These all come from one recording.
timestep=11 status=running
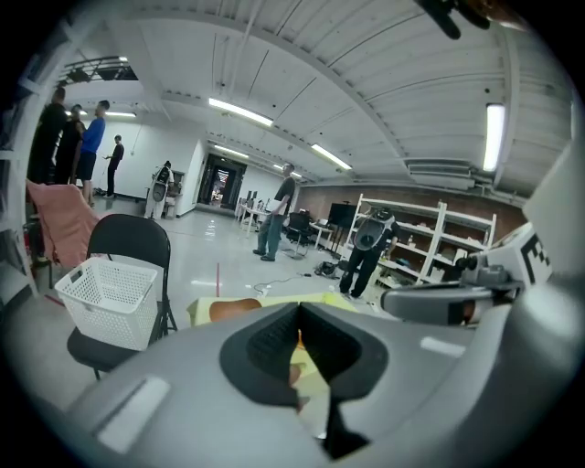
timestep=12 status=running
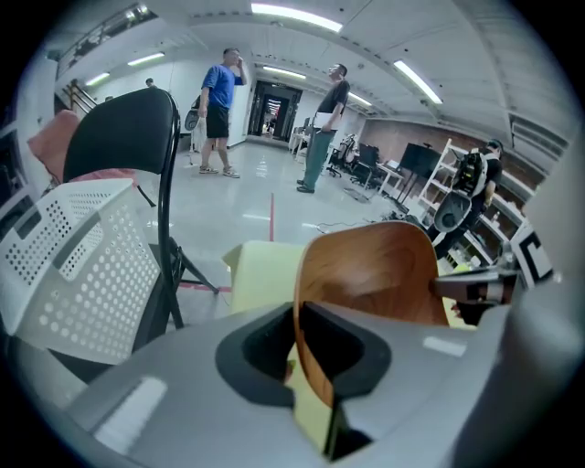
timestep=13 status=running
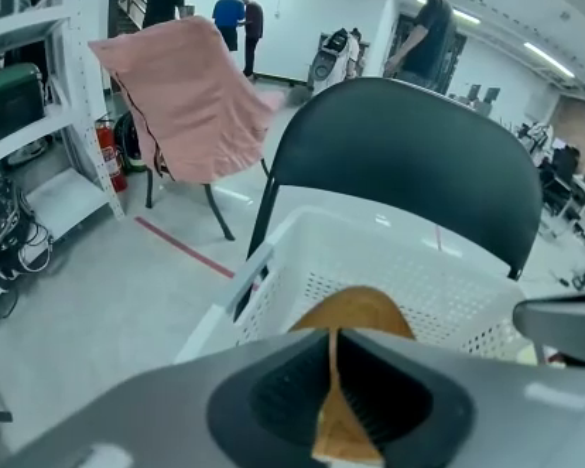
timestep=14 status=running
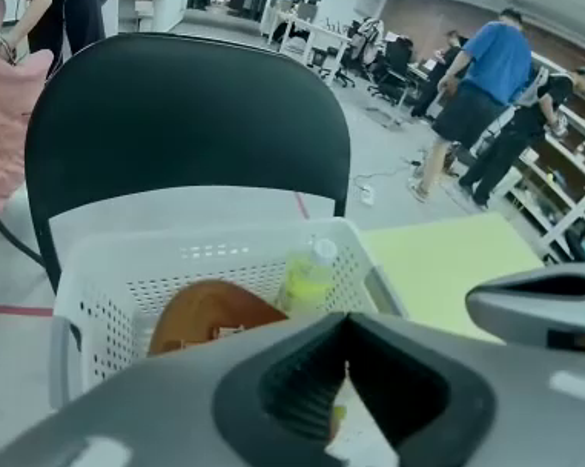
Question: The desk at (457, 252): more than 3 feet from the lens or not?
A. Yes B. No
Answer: B.

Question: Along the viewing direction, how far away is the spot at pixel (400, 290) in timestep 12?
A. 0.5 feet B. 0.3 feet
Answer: A.

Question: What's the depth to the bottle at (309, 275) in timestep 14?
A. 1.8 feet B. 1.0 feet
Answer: B.

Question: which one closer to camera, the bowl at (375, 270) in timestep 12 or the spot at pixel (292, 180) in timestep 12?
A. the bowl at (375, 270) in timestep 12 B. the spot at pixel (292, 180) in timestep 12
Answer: A.

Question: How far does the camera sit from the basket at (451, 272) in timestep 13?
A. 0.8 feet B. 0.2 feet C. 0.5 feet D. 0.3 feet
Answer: A.

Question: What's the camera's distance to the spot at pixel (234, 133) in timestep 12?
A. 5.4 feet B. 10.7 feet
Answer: B.

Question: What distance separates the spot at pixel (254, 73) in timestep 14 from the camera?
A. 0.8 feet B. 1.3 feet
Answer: A.

